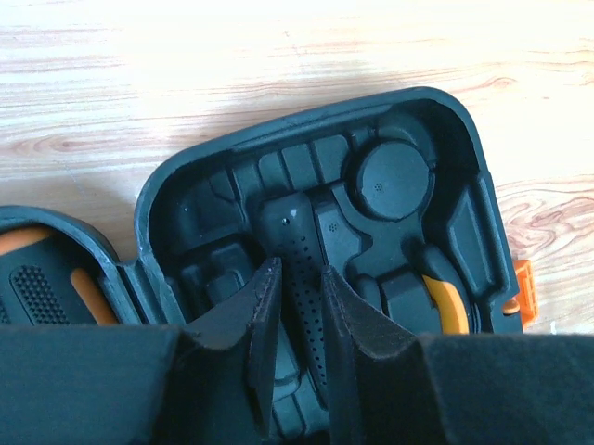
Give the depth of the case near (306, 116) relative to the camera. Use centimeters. 13.5
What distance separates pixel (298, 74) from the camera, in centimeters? 16.0
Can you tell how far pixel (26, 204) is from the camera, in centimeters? 13.9
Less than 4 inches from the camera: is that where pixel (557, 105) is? No
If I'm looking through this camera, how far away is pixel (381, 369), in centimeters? 4.4
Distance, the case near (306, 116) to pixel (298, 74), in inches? 1.5
